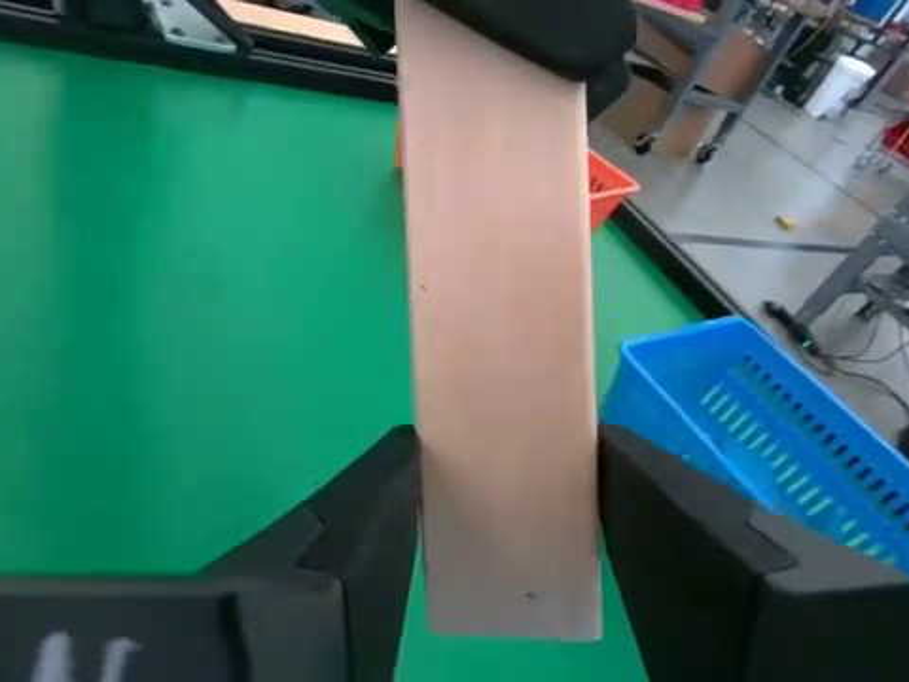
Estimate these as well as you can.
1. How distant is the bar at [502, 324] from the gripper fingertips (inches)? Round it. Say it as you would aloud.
one inch
